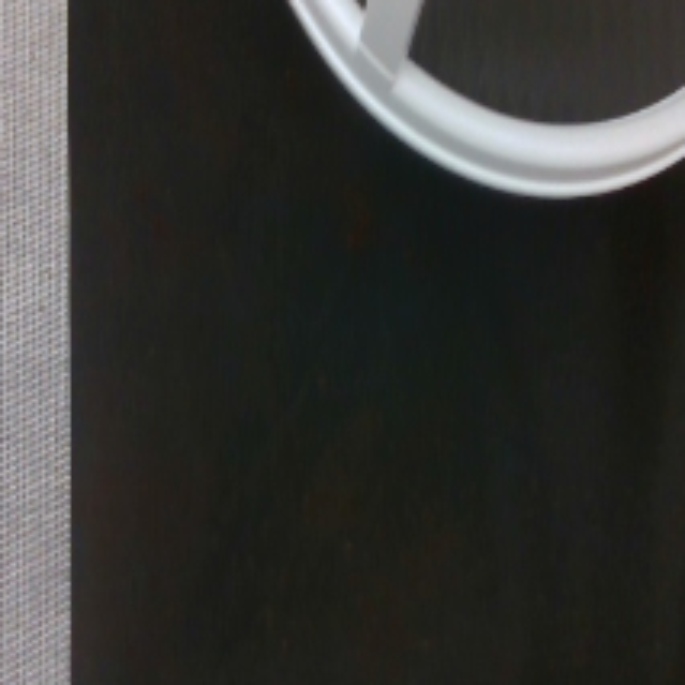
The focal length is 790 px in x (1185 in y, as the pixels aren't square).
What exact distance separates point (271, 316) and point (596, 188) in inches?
6.04

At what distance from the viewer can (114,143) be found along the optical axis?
0.35 m

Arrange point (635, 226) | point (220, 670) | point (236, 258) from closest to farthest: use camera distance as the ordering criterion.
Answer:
point (220, 670)
point (236, 258)
point (635, 226)

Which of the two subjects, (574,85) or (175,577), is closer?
(175,577)

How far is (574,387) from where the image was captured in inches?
14.18

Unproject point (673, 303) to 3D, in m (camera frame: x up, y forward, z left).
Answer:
(0.012, 0.370, -0.155)

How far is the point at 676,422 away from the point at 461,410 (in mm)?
101

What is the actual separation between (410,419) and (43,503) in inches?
6.11

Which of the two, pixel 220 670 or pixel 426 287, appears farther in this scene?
pixel 426 287

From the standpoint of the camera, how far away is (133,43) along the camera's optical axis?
0.36 meters

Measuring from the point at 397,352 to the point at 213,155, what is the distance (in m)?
0.10

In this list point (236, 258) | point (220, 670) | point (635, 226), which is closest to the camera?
point (220, 670)

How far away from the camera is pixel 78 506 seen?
1.081ft

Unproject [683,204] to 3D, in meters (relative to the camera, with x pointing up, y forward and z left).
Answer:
(0.044, 0.377, -0.163)

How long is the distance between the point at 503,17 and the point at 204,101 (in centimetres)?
13.7

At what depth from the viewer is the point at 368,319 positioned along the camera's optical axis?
35.3 cm

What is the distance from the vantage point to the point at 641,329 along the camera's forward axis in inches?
14.46

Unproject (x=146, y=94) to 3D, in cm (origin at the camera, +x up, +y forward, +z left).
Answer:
(7.3, 35.4, 8.7)

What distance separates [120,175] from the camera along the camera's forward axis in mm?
348

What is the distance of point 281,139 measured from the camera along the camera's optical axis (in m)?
0.36

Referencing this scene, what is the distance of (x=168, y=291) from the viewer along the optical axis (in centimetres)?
34.4

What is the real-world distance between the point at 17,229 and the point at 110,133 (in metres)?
0.05

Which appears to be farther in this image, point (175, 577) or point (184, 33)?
point (184, 33)
